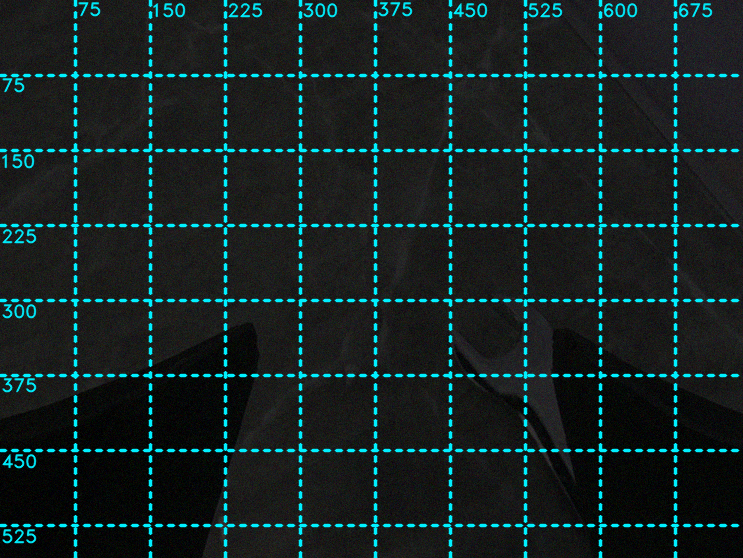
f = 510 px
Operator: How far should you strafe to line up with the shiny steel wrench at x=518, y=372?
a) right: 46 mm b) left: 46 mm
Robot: a) right: 46 mm
